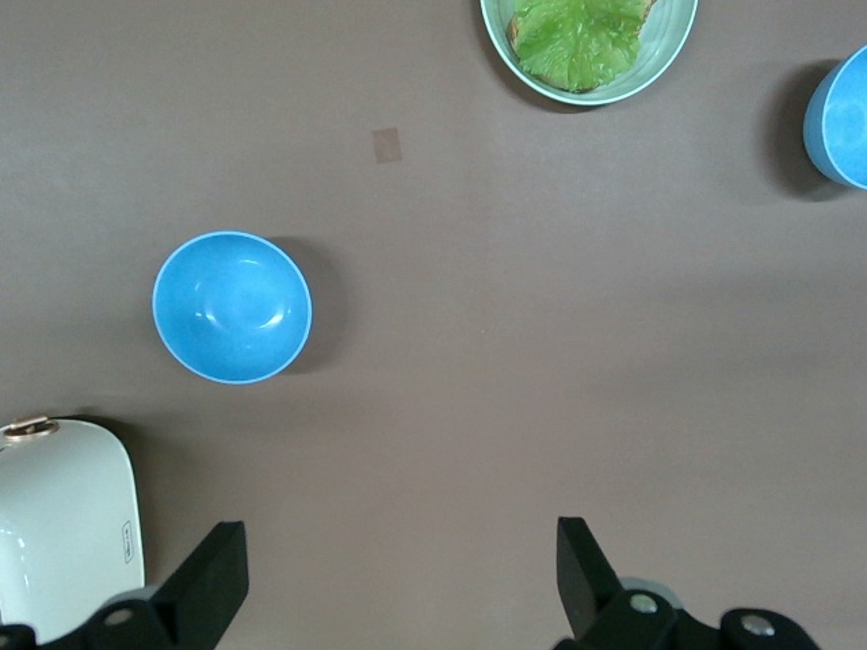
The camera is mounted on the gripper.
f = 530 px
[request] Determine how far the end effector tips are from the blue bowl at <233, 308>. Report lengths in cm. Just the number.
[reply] 38.9
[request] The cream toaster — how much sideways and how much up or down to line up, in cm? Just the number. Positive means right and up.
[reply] [-28.2, -12.2]
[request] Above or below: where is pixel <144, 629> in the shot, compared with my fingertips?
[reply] below
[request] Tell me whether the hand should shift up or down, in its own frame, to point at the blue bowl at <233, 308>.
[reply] up
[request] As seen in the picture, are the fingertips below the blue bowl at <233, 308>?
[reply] yes
